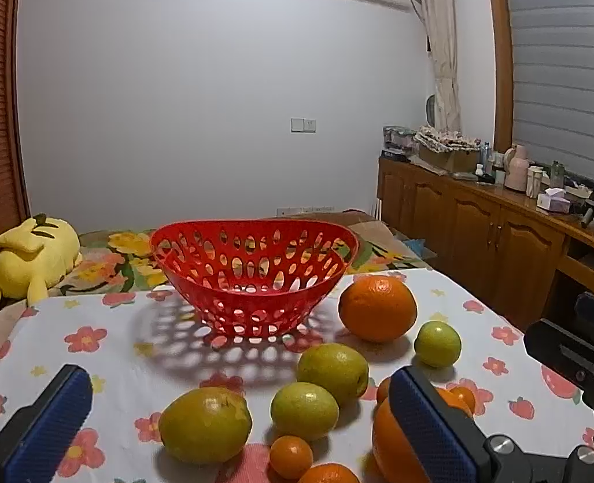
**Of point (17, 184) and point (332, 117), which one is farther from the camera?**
point (332, 117)

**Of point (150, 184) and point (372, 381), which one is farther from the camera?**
point (150, 184)

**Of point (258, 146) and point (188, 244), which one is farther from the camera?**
point (258, 146)

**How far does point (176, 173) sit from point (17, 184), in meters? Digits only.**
1.19

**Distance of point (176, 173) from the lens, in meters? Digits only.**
2.11

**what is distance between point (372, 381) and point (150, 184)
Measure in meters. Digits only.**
2.05

